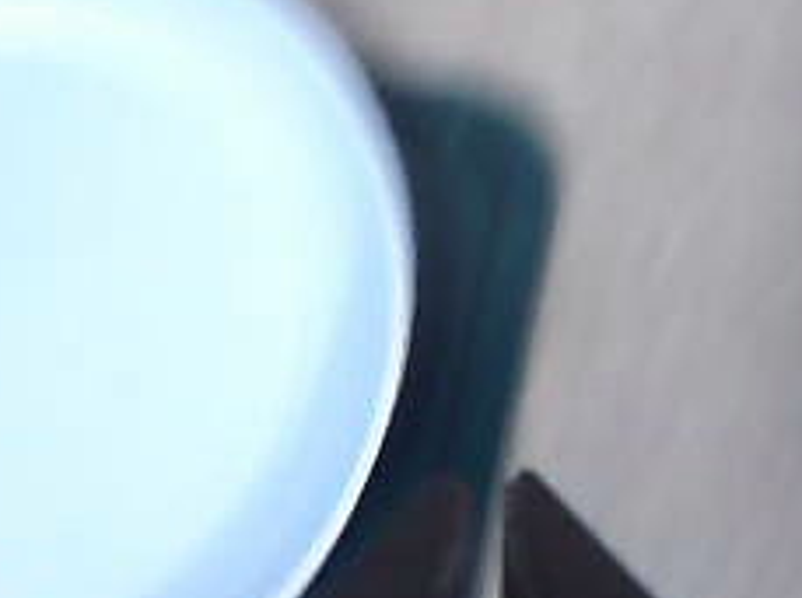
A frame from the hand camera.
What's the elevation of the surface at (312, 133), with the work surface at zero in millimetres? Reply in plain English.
Its height is 29 millimeters.

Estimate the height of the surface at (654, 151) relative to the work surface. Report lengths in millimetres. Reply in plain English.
It's 0 millimeters up.

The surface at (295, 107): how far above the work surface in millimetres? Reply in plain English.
It's 29 millimeters up.

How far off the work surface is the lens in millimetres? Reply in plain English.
It's 365 millimeters up.

